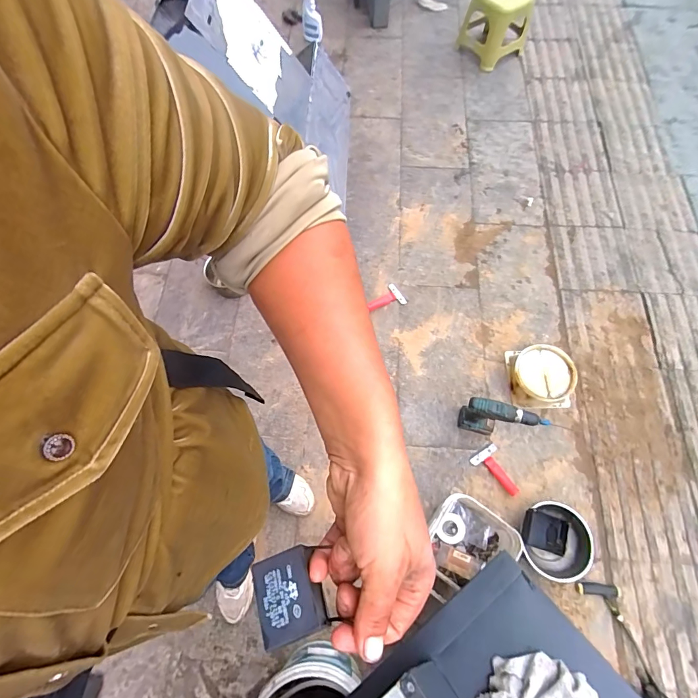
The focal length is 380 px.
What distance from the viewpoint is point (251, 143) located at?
8.48 inches

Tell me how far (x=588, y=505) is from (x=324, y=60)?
1960 millimetres

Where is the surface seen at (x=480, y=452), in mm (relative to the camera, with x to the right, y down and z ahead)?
(427, 335, 1239)

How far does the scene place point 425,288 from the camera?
142.7cm

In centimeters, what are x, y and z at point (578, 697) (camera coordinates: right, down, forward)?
(39.0, 59.1, 64.7)

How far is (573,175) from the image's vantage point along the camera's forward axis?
1.77m

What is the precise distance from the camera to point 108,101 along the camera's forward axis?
0.14 meters

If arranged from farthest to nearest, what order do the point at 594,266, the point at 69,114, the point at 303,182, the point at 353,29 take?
1. the point at 353,29
2. the point at 594,266
3. the point at 303,182
4. the point at 69,114

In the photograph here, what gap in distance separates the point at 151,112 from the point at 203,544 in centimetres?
35.8

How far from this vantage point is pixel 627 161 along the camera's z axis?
1932mm

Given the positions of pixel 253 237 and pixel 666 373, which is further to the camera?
pixel 666 373

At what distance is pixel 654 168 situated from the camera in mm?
1910

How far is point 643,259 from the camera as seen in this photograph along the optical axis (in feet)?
5.26

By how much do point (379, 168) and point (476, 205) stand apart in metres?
0.44

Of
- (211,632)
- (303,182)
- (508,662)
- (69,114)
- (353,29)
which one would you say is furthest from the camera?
(353,29)

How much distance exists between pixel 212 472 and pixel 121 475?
0.17m

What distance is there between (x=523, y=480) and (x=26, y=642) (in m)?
1.29

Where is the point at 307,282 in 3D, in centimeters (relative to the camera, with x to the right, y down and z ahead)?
(-2.8, -4.4, 25.3)

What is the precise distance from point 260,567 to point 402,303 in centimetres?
122.0

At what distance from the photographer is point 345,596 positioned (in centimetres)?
23.0

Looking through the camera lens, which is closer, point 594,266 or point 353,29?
point 594,266

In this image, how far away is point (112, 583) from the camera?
215mm
